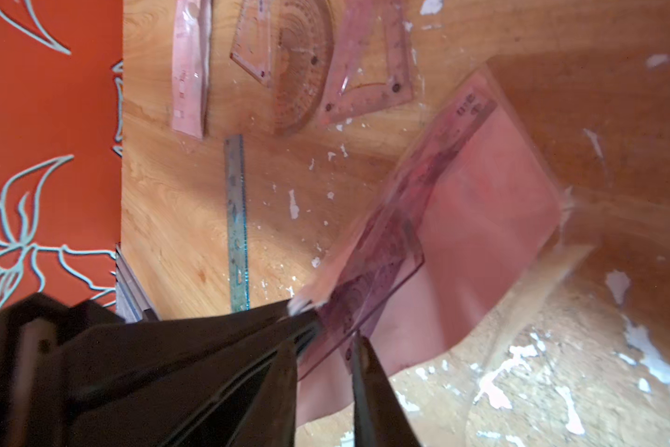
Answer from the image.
Q1. What lateral correction lines the TCP up with the grey-green straight ruler?
A) left: 82 mm
B) right: 82 mm
A1. A

Q2. Aligning with the protractor near [306, 21]. Lateral correction? Vertical correction?
A) left: 15 mm; up: 81 mm
B) left: 15 mm; down: 81 mm
A2. A

Q3. What's the approach-axis offset to the grey-green straight ruler from the fingertips?
A) 315 mm
B) 111 mm
C) 531 mm
D) 187 mm
A3. D

Q4. How much approach distance remains between the fingertips and the protractor near [306, 21]?
A) 162 mm
B) 477 mm
C) 819 mm
D) 278 mm
A4. A

